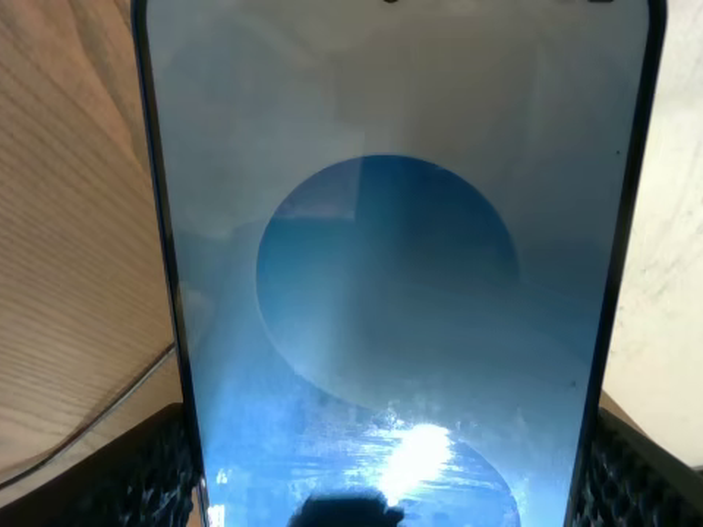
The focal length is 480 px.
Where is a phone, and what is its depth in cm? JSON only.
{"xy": [396, 139], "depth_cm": 7.2}
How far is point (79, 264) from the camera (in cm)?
23.6
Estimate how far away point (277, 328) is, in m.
0.08
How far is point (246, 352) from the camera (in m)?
0.08
